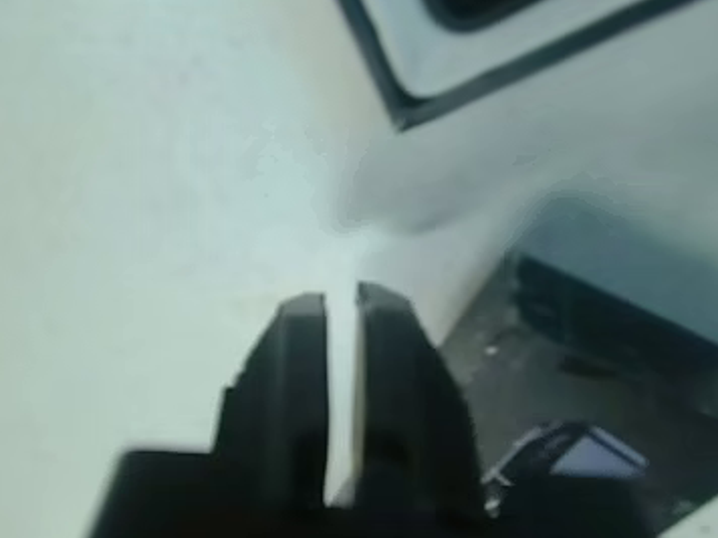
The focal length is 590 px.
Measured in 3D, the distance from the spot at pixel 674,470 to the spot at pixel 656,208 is 1.9 in.
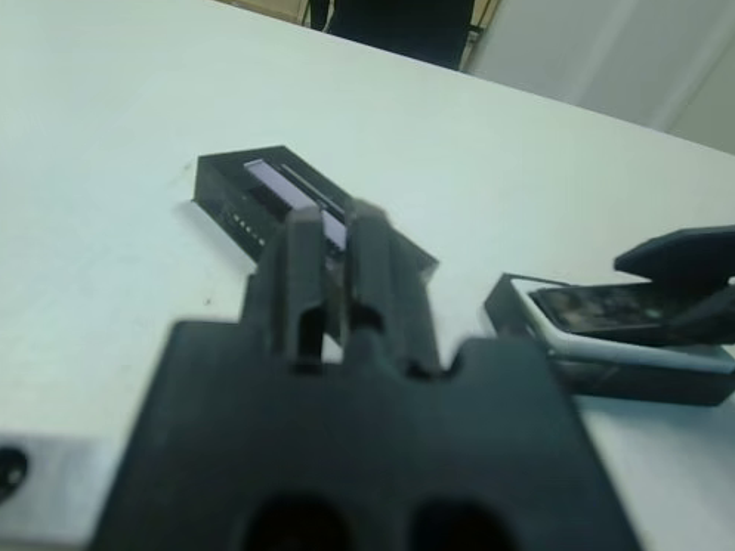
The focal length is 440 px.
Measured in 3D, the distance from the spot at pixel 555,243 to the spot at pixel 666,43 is 107.2 in.
